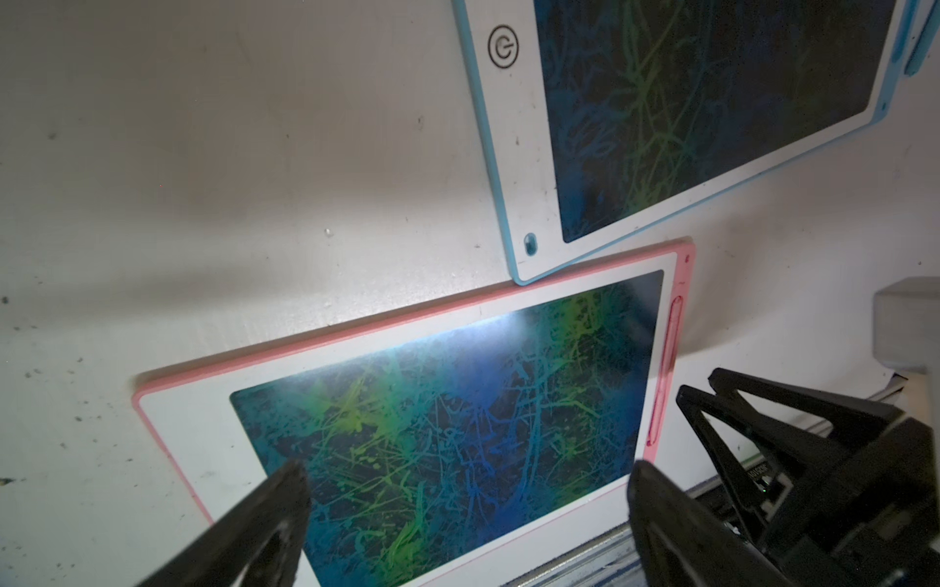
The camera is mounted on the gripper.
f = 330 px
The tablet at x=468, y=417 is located 0.09 m from the end effector's fingertips.
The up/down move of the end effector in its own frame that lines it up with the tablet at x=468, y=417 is 0.06 m down.
